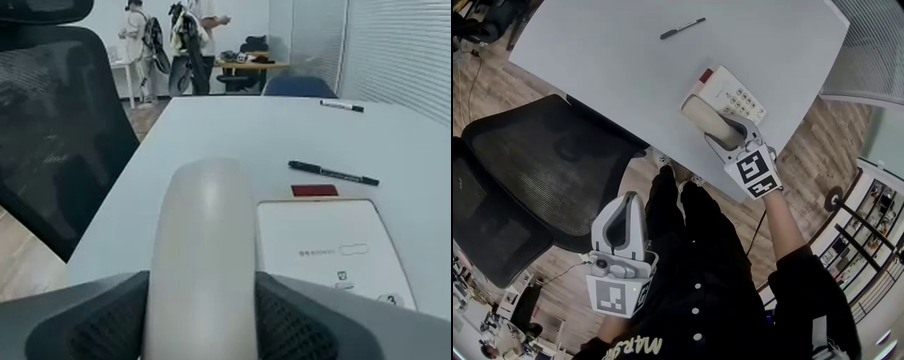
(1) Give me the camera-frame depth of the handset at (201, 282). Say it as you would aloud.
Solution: eight centimetres
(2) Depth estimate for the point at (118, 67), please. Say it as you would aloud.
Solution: three hundred twenty-three centimetres
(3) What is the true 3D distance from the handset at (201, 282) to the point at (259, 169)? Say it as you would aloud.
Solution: twenty-seven centimetres
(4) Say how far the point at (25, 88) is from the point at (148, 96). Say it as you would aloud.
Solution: three hundred fifty-three centimetres
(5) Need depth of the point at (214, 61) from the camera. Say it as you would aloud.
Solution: two hundred two centimetres
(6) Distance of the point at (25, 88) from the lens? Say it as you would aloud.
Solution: twenty-nine centimetres
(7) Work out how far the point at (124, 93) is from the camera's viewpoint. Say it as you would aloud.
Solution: three hundred fifty-six centimetres
